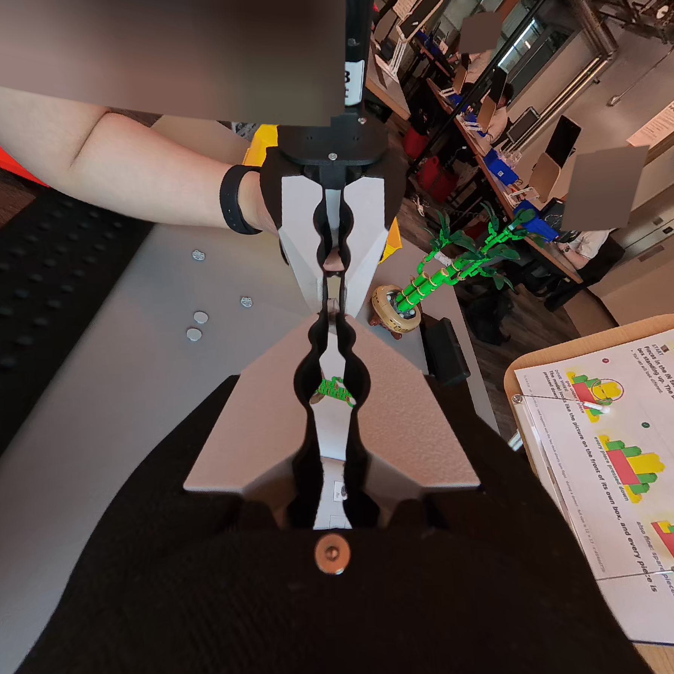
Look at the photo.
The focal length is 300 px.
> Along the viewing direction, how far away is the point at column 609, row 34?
488.2 cm
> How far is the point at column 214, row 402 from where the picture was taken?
8.5 cm
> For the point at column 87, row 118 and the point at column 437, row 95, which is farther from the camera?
the point at column 437, row 95
